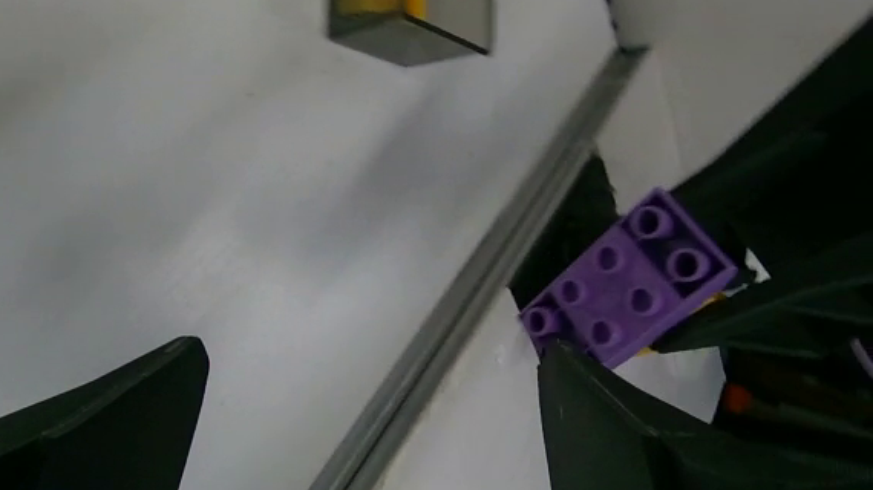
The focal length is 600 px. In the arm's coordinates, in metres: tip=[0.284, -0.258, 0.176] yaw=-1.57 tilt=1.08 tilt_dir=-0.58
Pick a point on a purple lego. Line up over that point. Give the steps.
Purple lego: pixel (653, 268)
Where the gripper would land: (103, 310)
Gap right in the image ≈ 0.079 m
Gap up in the image ≈ 0.021 m
Image right, in the arm's axes = (cos(yaw), sin(yaw)) = (cos(-1.57), sin(-1.57)) = (0.001, -1.000)
Image up, in the arm's axes = (-sin(yaw), cos(yaw)) = (1.000, 0.001)
Move = gap right × image right + gap up × image up = 0.079 × (0.001, -1.000) + 0.021 × (1.000, 0.001) = (0.021, -0.079) m
New position = tip + move = (0.284, -0.258) + (0.021, -0.079) = (0.305, -0.337) m
Distance to move = √(0.021² + (-0.079)²) = 0.082 m
Lined up already (within 0.02 m)? 0.082 ≥ 0.02, so no
